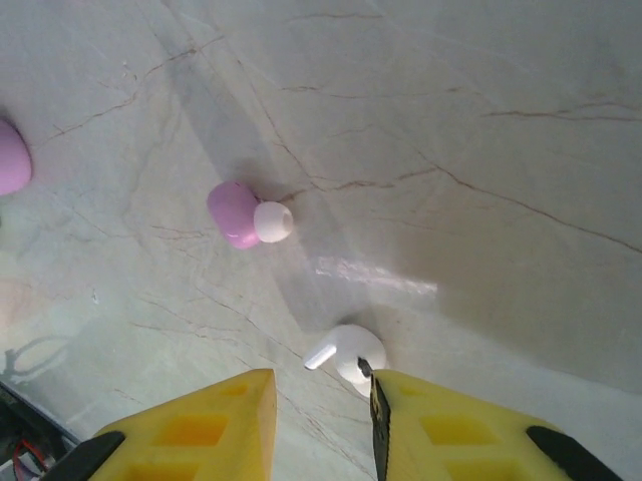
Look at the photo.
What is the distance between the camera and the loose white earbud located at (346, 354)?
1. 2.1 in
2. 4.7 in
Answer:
2.
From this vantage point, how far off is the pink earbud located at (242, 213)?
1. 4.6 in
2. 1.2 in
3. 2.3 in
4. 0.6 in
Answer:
1.
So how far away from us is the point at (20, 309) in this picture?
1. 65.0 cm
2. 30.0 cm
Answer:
2.
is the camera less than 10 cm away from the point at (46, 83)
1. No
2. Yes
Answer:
1.
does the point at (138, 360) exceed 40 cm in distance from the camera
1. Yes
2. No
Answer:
2.
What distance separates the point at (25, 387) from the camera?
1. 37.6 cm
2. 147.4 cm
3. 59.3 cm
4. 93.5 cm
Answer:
1.
